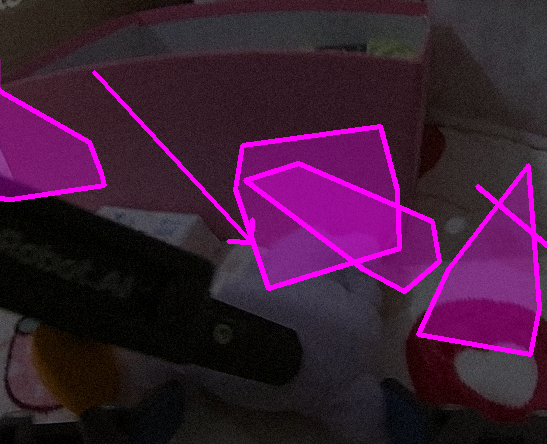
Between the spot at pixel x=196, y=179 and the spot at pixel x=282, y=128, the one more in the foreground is the spot at pixel x=282, y=128.
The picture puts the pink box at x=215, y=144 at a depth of 19.4 cm.
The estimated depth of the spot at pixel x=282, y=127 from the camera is 17.7 cm.
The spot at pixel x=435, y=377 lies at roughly 14.5 cm from the camera.
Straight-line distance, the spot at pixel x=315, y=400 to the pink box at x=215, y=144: 12.2 cm.
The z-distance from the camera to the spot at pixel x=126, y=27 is 35.5 cm.
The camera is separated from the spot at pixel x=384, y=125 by 15.9 cm.
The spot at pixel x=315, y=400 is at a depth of 12.3 cm.
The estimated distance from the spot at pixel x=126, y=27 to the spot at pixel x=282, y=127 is 26.9 cm.
